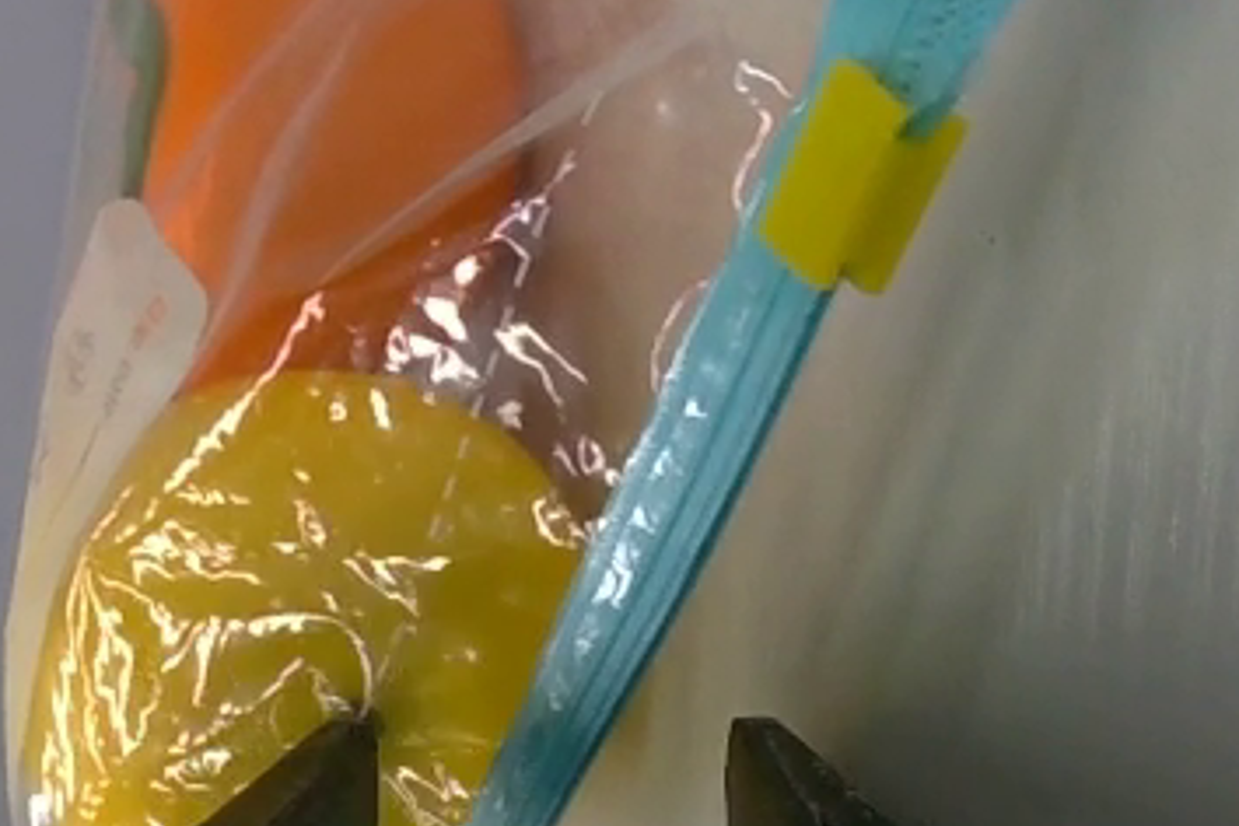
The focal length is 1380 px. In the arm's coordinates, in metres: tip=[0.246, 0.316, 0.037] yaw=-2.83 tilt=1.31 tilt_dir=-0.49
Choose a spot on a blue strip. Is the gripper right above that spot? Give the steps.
Blue strip: at (691, 456)
Where the gripper would land: (550, 740)
Error right in the image ≈ 0.029 m
Error up in the image ≈ 0.032 m
Image right, in the arm's axes = (cos(yaw), sin(yaw)) = (cos(-2.83), sin(-2.83)) = (-0.952, -0.307)
Image up, in the arm's axes = (-sin(yaw), cos(yaw)) = (0.307, -0.952)
Move = error right * image right + error up * image up = 0.029 * (-0.952, -0.307) + 0.032 * (0.307, -0.952) = (-0.018, -0.039) m
New position = tip + move = (0.246, 0.316) + (-0.018, -0.039) = (0.228, 0.277) m
Length of the move = sqrt((-0.018)^2 + (-0.039)^2) = 0.043 m
Lined up (within 0.02 m)? 0.043 >= 0.02, so no
